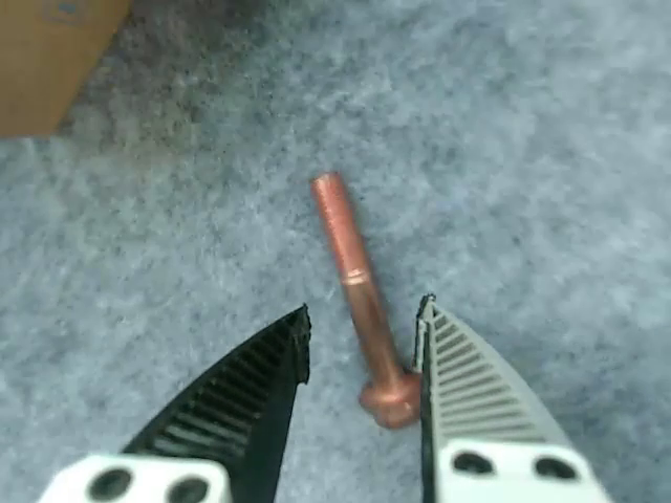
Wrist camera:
- Compare the depth of point [434, 38] and point [639, 399]. Which is farther?
- Point [639, 399] is further.
- Let me know the depth of point [599, 254].
- Point [599, 254] sits about 137 mm away.
- From the camera, how far is point [269, 243]?
- 141 mm.
- Point [186, 326] is how far from the camera?
- Somewhere near 150 mm.
- How much distance separates the camera from point [42, 201]?
- The depth is 142 mm.
- I'm wondering how far point [42, 201] is from point [417, 483].
- Looks like 149 mm.
- How far is point [186, 326] from point [434, 38]?
- My estimate is 111 mm.
